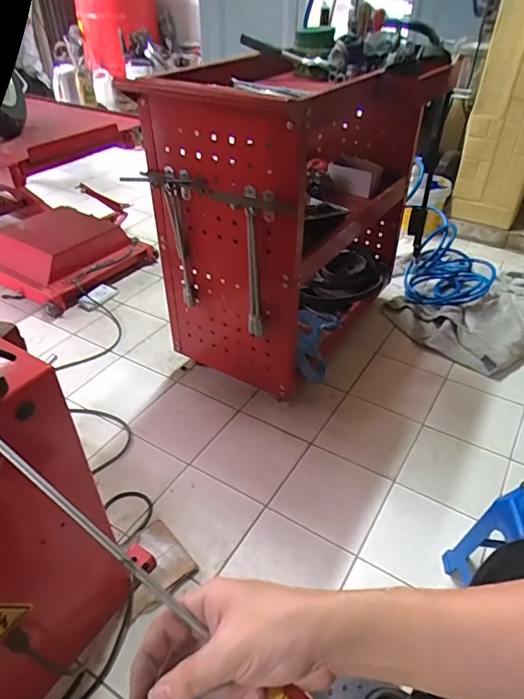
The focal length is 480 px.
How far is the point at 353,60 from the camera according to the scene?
119.7cm

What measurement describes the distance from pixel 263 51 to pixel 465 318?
970 mm

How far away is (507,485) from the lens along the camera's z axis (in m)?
1.076

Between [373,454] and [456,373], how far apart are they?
416 mm

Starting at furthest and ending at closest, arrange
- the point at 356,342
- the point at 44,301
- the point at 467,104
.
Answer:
the point at 467,104, the point at 44,301, the point at 356,342

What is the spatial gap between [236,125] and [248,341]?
477 mm

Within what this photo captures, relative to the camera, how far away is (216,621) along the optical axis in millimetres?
295

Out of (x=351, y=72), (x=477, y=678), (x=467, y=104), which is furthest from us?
(x=467, y=104)

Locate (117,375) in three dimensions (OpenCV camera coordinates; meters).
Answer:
(-0.403, 0.072, 1.354)

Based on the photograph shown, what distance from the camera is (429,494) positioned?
1.039 meters

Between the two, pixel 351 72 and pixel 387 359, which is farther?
pixel 387 359

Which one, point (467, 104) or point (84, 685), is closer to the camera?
point (84, 685)

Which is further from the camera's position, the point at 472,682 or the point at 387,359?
the point at 387,359

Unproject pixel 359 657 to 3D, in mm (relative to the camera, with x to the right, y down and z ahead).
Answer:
(56, 177, 277)

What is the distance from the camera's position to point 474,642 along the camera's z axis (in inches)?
10.91

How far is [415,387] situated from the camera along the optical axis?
1.329m

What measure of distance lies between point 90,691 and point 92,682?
13mm

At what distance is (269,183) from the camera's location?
0.875m

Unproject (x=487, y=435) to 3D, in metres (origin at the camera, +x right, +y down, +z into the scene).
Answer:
(0.550, 0.211, 1.183)

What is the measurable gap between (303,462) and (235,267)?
46.4 centimetres

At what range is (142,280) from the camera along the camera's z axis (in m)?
1.767

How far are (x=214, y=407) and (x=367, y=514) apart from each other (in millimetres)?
466

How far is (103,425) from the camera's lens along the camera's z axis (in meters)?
1.194
